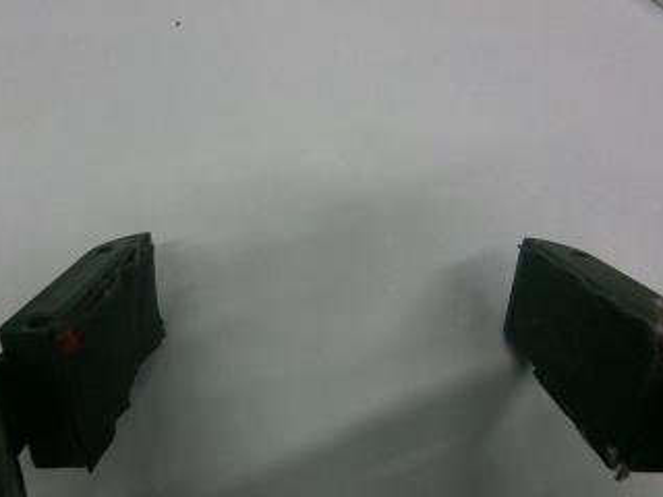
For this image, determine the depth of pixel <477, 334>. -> around 10.3 centimetres
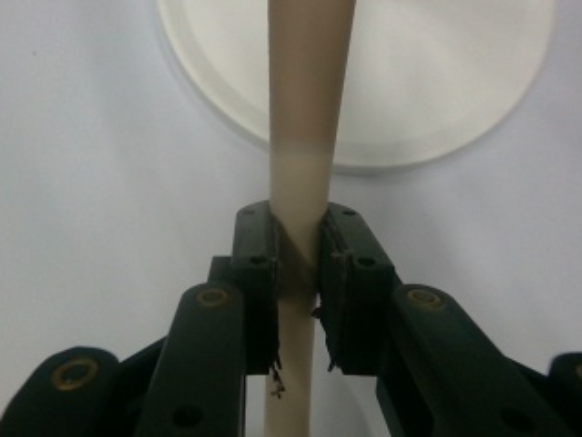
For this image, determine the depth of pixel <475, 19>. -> around 21.3 centimetres
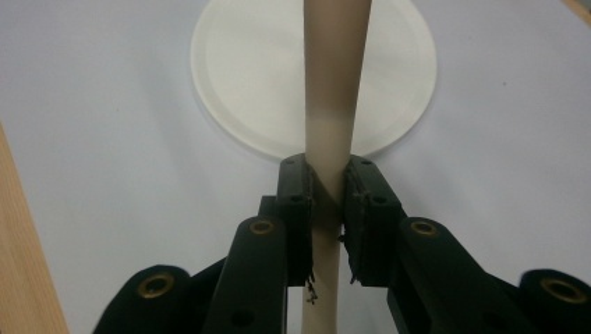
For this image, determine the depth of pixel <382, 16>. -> around 27.4 centimetres
